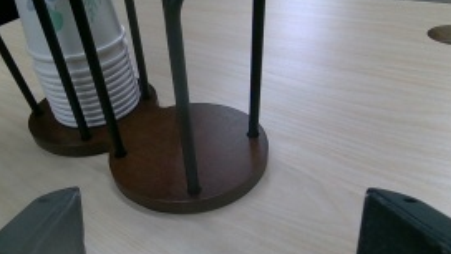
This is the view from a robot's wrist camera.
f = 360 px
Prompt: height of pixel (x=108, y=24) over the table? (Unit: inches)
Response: 3.1 inches

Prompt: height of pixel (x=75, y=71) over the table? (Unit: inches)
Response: 2.2 inches

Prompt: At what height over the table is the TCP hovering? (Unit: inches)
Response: 3.0 inches

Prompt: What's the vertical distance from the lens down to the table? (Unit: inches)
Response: 6.2 inches

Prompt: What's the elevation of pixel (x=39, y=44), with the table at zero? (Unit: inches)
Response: 3.0 inches

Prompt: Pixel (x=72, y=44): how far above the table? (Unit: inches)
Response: 2.9 inches

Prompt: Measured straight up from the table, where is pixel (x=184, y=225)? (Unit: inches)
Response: 0.0 inches

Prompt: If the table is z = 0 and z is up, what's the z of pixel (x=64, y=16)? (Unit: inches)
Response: 3.5 inches

